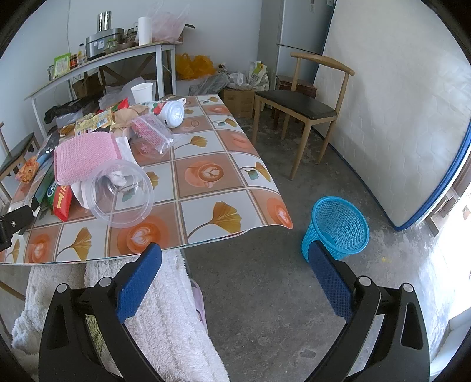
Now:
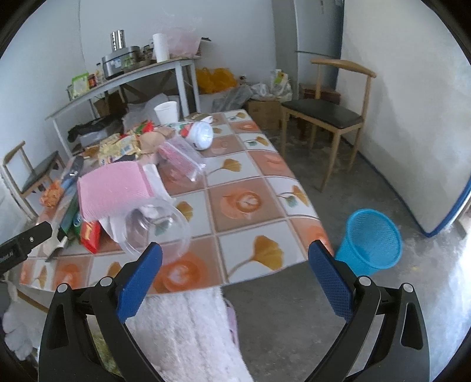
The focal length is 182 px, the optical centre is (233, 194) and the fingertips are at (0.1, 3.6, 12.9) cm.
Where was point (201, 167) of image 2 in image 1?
[170, 141]
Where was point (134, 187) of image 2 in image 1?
[105, 154]
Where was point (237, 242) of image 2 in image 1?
[197, 207]
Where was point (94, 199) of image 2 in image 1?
[69, 164]
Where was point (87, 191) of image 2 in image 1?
[62, 157]
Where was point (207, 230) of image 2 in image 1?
[170, 196]
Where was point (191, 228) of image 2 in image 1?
[155, 194]
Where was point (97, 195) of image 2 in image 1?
[71, 161]
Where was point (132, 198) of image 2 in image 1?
[103, 163]
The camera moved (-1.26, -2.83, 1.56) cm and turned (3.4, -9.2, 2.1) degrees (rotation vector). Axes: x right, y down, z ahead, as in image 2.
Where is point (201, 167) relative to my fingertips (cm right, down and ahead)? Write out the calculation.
Same point in image 1: (170, 141)
Lens distortion: too large to triangulate
Estimated depth ≈ 32.1 cm
Right of the camera = (x - centre x) · depth / focal length = (201 - 233) · 32.1 / 182 = -5.6 cm
Down from the camera = (y - centre y) · depth / focal length = (167 - 194) · 32.1 / 182 = -4.8 cm
Offset = (right, down, depth) - fingertips = (-5.6, -4.8, 32.1) - (0.1, 3.6, 12.9) = (-5.7, -8.4, 19.2) cm
If I closed now, would that point be between the fingertips? no
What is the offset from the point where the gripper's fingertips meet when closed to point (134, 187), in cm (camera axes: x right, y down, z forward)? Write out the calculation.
Same point in image 1: (105, 154)
Lens distortion: too large to triangulate
Estimated depth ≈ 21.7 cm
Right of the camera ≈ -13.3 cm
Down from the camera ≈ -0.9 cm
Offset = (right, down, depth) - fingertips = (-13.3, -0.9, 21.7) - (0.1, 3.6, 12.9) = (-13.4, -4.5, 8.8) cm
If I closed now, would that point be between the fingertips? no
